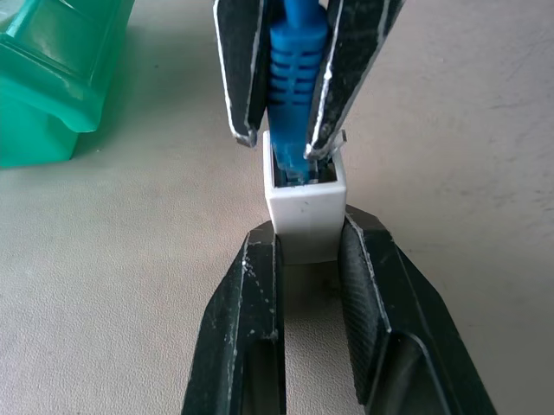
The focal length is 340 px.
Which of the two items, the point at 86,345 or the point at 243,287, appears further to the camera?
the point at 86,345

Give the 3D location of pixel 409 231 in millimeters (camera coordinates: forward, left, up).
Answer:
(98, -38, -6)

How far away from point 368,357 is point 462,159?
0.264 feet

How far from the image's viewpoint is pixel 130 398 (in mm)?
83

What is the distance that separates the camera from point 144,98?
0.477ft

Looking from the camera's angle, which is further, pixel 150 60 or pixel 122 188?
pixel 150 60

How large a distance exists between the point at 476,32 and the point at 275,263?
0.483 ft

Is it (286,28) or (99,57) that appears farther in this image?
(99,57)

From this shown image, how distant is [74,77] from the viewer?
11.2 centimetres

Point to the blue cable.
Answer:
[296, 69]

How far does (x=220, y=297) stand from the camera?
6.7cm

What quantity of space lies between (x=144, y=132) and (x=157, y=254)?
0.055 metres

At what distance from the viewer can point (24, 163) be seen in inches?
5.17

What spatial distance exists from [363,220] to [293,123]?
3.1cm

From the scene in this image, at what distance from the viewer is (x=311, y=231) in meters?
0.086

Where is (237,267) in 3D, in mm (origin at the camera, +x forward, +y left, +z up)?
(72, 8, -12)

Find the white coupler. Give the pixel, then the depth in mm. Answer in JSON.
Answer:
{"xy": [305, 205], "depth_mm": 78}

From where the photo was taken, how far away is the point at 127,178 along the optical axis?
0.122 meters

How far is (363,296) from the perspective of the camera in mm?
66
